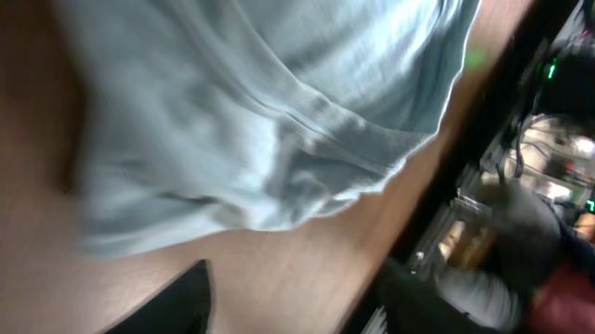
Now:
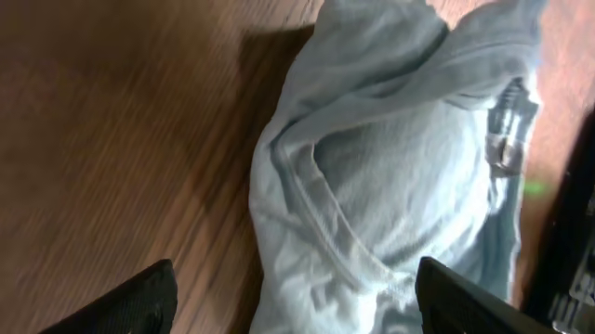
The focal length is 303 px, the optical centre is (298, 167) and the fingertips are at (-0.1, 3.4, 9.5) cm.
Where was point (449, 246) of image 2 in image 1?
[378, 61]
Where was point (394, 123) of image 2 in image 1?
out of view
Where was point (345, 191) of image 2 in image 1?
out of view
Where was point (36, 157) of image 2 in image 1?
out of view
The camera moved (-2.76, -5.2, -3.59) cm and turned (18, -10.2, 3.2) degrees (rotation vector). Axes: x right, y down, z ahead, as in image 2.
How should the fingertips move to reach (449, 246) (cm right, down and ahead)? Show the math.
Match in image 1: (378, 61)
Lens distortion: small
With the camera's turn undone = (378, 61) rotated by (-18, 10.2, -3.2) degrees = (429, 151)
Parallax in y = 151 − 246 = -95 px
Pixels from centre = 151 − 167 = -16 px
Depth = (focal length × move down − pixels from centre × move ahead) / parallax = (303 × (-5.2) − (-16) × (-3.59)) / (-95) = (-1575.6 − 57.44) / (-95) = -1633.04 / (-95) = 17.2 cm
Right of the camera = (x − centre x) × depth / focal length = (449 − 298) × 17.2 / 303 = 8.6 cm
Down from the camera = (y − centre y) × depth / focal length = (246 − 167) × 17.2 / 303 = 4.5 cm
From the fingertips = (right, down, depth) − fingertips = (8.6, 4.5, 17.2) − (-0.1, 3.4, 9.5) = (8.7, 1.1, 7.7) cm
Between the fingers? no
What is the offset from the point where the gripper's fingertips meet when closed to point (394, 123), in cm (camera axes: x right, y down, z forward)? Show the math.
Match in image 1: out of view, so can't triangulate
Estimated depth ≈ 12.9 cm
Right of the camera = (x − centre x) × depth / focal length = (394 − 298) × 12.9 / 303 = 4.1 cm
Down from the camera = (y − centre y) × depth / focal length = (123 − 167) × 12.9 / 303 = -1.9 cm
From the fingertips = (right, down, depth) − fingertips = (4.1, -1.9, 12.9) − (-0.1, 3.4, 9.5) = (4.2, -5.3, 3.4) cm
Between the fingers? no
